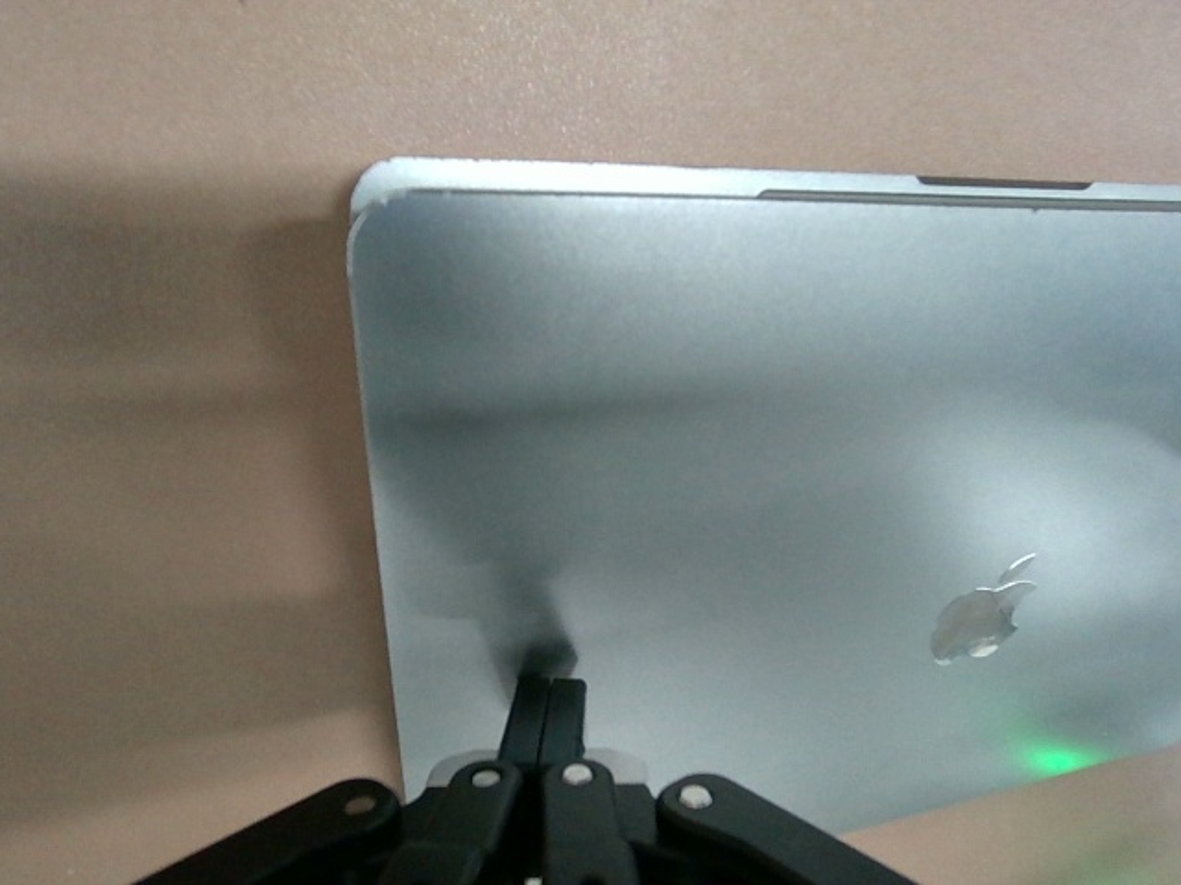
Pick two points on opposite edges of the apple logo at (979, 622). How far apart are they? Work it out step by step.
True size ≈ 3.9 cm
Edges: (931, 652), (1034, 589)
Size in pixels = √((1034 - 931)² + (652 - 589)²) = 121 px
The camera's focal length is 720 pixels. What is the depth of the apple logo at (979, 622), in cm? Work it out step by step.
Depth = focal length × true size / size in pixels = 720 × 3.9 / 121 = 23.2 cm
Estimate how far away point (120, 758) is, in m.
0.170
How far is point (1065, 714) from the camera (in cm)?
26.1
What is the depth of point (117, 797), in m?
0.173
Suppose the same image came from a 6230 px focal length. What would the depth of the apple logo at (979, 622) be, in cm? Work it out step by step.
Depth = focal length × true size / size in pixels = 6230 × 3.9 / 121 = 200.8 cm
